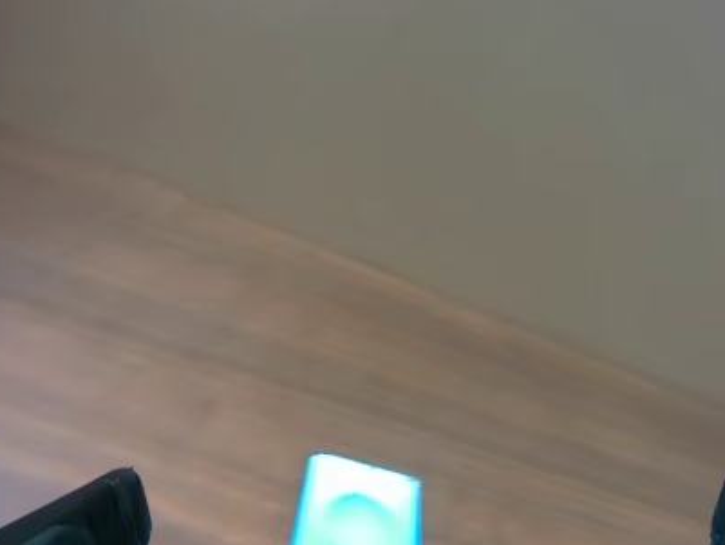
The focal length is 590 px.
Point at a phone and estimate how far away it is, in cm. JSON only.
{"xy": [357, 538], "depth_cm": 32.0}
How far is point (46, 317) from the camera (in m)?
0.378
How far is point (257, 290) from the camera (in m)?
0.510
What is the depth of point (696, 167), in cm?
57.7
